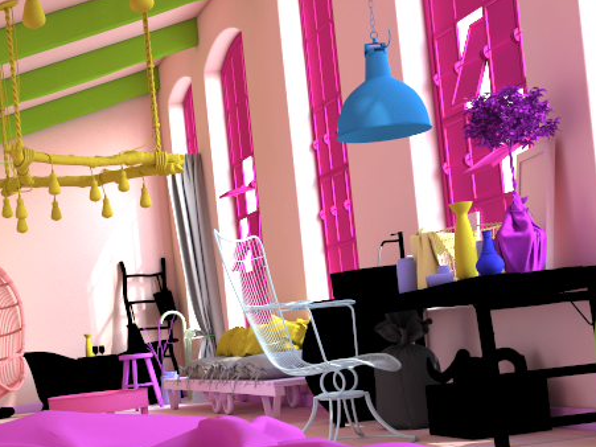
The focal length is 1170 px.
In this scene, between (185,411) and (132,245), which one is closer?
(185,411)

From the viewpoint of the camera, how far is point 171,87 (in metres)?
14.1

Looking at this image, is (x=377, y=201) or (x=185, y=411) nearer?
(x=377, y=201)

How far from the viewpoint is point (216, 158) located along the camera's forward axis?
12.6 metres

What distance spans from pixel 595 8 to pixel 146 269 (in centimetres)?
924

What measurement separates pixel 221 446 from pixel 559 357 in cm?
462

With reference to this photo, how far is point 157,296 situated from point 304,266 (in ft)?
15.2

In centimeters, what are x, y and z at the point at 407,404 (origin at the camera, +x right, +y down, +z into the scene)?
(64, 107, 699)

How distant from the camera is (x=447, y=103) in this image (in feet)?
25.8

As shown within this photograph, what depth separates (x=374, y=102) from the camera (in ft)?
21.4

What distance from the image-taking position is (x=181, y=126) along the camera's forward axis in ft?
47.2

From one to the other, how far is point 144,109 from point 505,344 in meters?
8.75

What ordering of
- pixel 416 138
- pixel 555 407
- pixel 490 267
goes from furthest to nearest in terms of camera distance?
1. pixel 416 138
2. pixel 555 407
3. pixel 490 267

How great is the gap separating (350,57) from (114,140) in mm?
6400

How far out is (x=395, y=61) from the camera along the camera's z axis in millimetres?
8046

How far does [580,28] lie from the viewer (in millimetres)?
6013

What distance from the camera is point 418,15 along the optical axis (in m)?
8.04

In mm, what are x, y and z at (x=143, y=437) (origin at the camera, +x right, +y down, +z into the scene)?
(-365, 507, 2741)

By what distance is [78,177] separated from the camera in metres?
10.5

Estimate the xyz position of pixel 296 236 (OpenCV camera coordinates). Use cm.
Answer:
(-2, 11, 1016)

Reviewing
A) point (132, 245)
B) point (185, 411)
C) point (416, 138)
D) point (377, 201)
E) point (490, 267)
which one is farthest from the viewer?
point (132, 245)

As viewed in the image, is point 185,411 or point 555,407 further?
point 185,411

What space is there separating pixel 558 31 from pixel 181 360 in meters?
9.16
